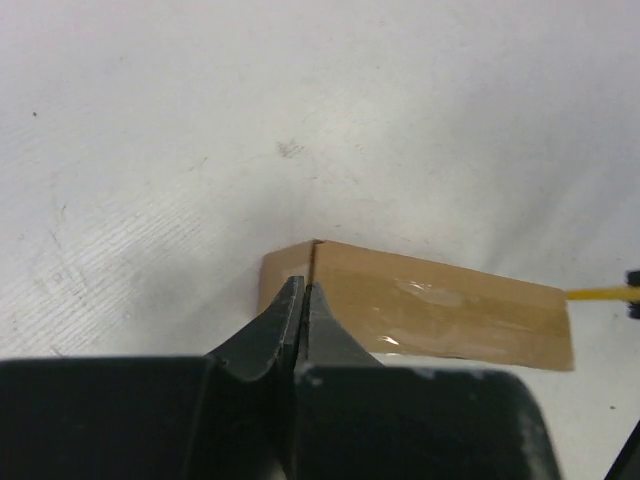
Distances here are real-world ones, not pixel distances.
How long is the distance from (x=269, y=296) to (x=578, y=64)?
1.359ft

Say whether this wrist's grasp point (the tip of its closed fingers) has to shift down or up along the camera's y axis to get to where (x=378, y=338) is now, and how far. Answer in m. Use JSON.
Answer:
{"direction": "down", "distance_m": 0.033}

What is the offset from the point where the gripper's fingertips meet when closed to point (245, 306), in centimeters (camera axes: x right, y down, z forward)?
(-4.4, 2.5, 11.7)

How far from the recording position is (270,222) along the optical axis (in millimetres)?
277

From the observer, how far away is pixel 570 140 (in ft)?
1.318

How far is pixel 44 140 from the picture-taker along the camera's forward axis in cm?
22.8

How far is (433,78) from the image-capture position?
0.340 metres

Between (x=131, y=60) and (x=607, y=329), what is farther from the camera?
(x=607, y=329)

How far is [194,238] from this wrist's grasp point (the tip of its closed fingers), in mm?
133

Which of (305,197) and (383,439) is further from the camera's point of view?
(305,197)

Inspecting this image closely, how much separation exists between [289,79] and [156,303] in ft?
0.601

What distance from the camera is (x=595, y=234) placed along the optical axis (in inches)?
16.06

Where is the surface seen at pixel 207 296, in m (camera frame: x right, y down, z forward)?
(-0.072, 0.034, 0.257)

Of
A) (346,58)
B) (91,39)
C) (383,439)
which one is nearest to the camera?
(383,439)

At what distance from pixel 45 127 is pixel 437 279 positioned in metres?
0.245

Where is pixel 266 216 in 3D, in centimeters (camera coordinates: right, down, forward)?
(-3.6, -2.0, 27.6)

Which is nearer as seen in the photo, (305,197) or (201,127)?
(201,127)

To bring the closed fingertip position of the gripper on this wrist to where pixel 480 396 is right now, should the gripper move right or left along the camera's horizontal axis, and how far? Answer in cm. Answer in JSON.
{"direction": "right", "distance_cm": 1.8}

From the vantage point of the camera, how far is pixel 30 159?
225 millimetres

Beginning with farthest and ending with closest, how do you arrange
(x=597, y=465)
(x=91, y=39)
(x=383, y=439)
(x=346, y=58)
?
(x=597, y=465)
(x=346, y=58)
(x=91, y=39)
(x=383, y=439)

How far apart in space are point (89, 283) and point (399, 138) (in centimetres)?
24.8

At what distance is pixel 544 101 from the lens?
0.391 metres

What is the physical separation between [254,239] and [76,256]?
10.8 cm

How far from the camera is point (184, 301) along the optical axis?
0.827ft

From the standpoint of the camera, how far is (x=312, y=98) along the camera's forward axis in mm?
295

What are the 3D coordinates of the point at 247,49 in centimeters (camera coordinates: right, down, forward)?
(-5.0, -13.9, 27.9)

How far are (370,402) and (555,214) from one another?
426 mm
